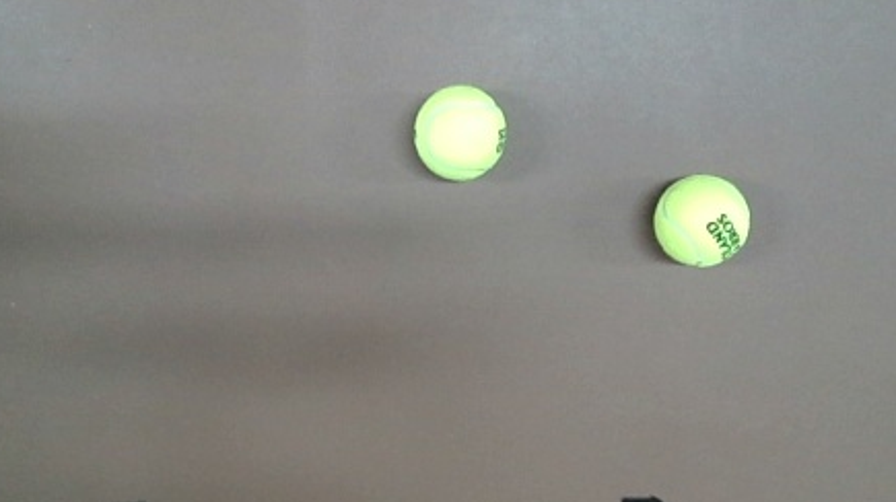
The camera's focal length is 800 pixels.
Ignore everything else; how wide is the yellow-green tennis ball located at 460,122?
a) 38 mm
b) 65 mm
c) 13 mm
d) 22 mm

b) 65 mm

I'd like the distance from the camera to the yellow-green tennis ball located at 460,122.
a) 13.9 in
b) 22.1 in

b) 22.1 in

